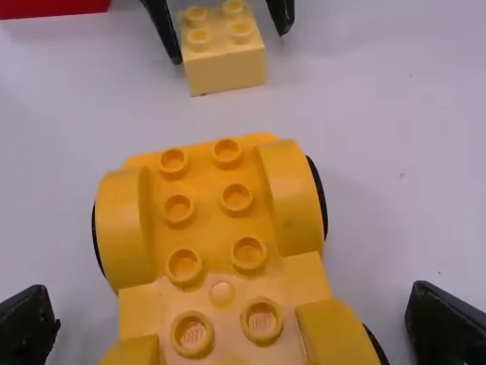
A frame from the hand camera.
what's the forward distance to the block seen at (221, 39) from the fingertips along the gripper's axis approximately 0.082 m
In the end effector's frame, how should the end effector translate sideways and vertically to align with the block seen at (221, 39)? 0.004 m to the left, 0.056 m up
